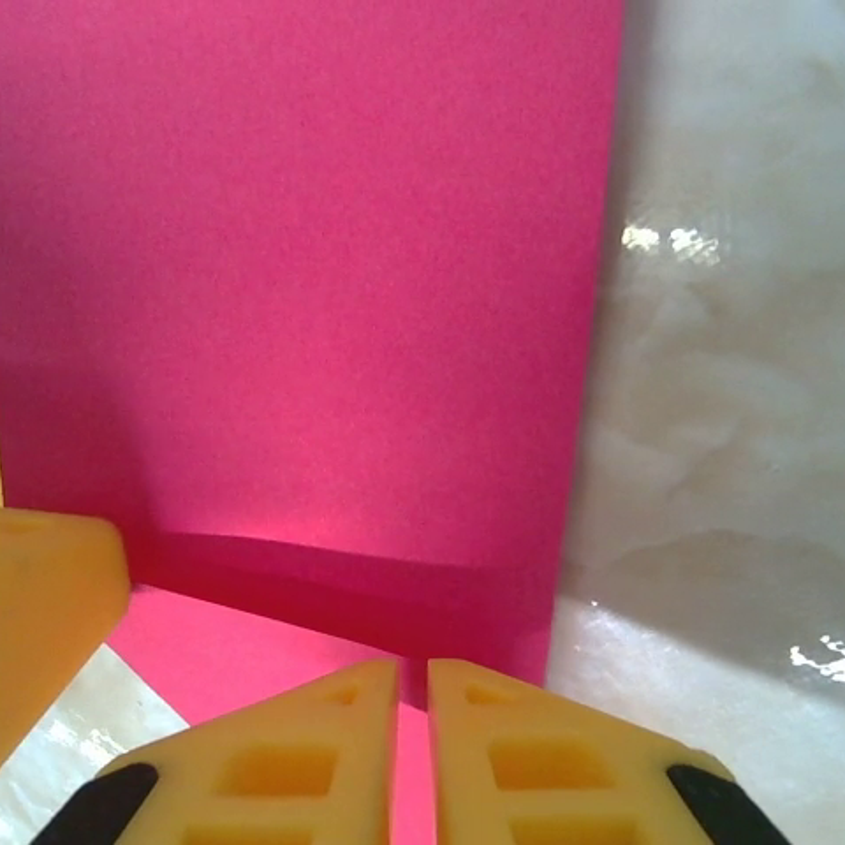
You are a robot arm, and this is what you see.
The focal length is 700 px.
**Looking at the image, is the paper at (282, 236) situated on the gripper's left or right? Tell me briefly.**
Easy: left.

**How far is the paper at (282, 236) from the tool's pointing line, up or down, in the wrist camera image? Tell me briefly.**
5.5 centimetres up in the wrist view.

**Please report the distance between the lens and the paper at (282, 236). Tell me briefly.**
Roughly 9.7 centimetres.

